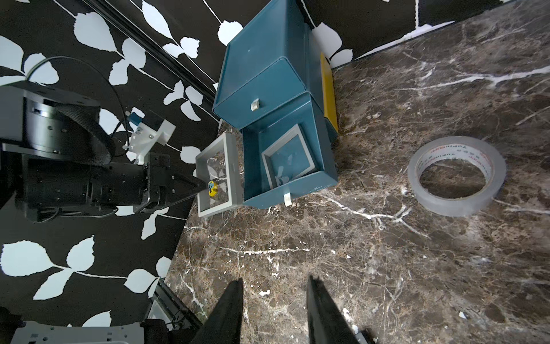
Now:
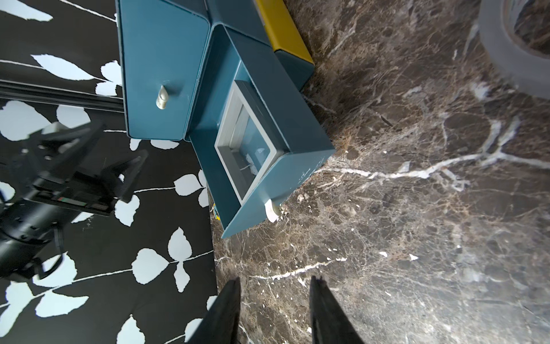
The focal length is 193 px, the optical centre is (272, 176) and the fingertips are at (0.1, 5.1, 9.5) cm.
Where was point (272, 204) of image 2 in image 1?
[290, 196]
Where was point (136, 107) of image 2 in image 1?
[235, 101]
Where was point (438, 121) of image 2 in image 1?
[384, 195]
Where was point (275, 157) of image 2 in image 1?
[312, 171]
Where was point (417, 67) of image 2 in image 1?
[385, 166]
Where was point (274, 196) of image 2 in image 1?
[293, 192]
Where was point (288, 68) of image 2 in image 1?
[328, 130]
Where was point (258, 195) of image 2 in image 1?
[283, 188]
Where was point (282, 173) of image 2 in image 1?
[310, 179]
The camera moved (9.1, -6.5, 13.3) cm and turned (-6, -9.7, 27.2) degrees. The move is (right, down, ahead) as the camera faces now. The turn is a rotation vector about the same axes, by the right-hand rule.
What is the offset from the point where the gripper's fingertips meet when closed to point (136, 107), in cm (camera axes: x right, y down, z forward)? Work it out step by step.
Same point in image 1: (235, 101)
Lens distortion: small
Corrected for the turn = (235, 101) rotated by (6, 9.7, -27.2) degrees = (231, 99)
Shift in x = 231 - 136 = 95 px
Pixels from centre = 231 - 272 = -41 px
Depth = (focal length × move right - pixels from centre × move ahead) / shift = (193 × 9.1 - (-41) × 13.3) / 95 = (1756.3 - (-545.3)) / 95 = 2301.6 / 95 = 24.2 cm
Right of the camera ≈ -17.1 cm
Down from the camera ≈ -8.2 cm
Offset = (right, down, depth) - fingertips = (-17.1, -8.2, 24.2) - (0.1, 5.1, 9.5) = (-17.2, -13.3, 14.7) cm
Is that point where the fingertips would close? no
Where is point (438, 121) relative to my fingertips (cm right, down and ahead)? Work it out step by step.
Same point in image 1: (384, 195)
Lens distortion: small, but non-square pixels can throw off triangulation
Depth by eye ≈ 17.0 cm
Right of the camera ≈ 14.7 cm
Down from the camera ≈ -4.6 cm
Offset = (right, down, depth) - fingertips = (14.7, -4.6, 17.0) - (0.1, 5.1, 9.5) = (14.6, -9.7, 7.5) cm
Is that point where the fingertips would close? no
